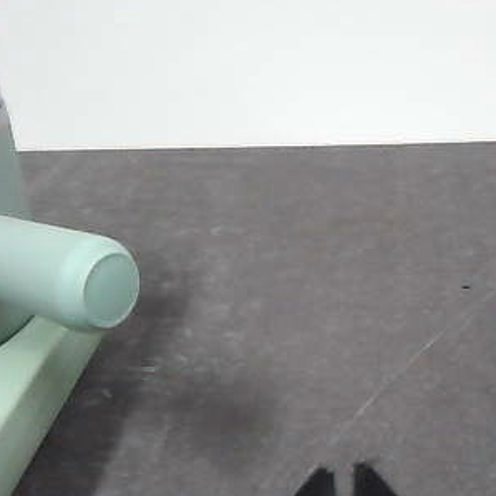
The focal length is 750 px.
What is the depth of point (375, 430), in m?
0.349
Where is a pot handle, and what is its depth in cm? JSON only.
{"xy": [73, 277], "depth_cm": 23.2}
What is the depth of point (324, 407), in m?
0.365
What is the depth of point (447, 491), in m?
0.312
